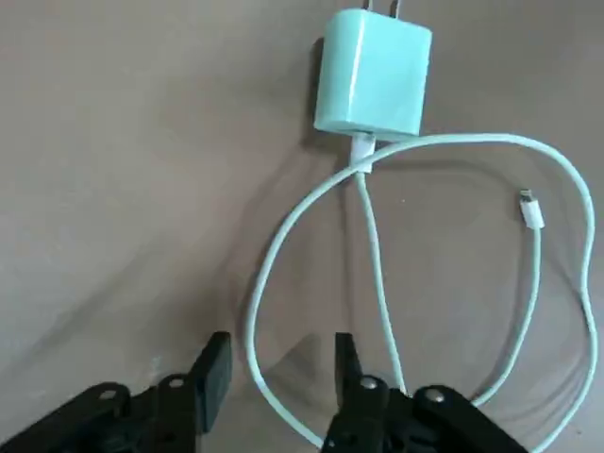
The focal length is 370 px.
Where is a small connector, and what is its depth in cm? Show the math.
Pixel: (529, 203)
Edges: (524, 190), (537, 228)
Size in the image = sqrt((537 - 524)^2 + (228 - 190)^2) = 40 px
True size ≈ 2.3 cm
Depth = focal length * true size / size in the image = 370 * 2.3 / 40 = 21.3 cm
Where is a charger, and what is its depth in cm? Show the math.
Pixel: (376, 54)
Edges: (321, 68), (424, 81)
Size in the image = sqrt((424 - 321)^2 + (81 - 68)^2) = 104 px
True size ≈ 4.2 cm
Depth = focal length * true size / size in the image = 370 * 4.2 / 104 = 14.9 cm
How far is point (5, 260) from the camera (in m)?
0.138
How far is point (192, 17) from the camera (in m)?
0.144
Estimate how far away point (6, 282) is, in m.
0.139
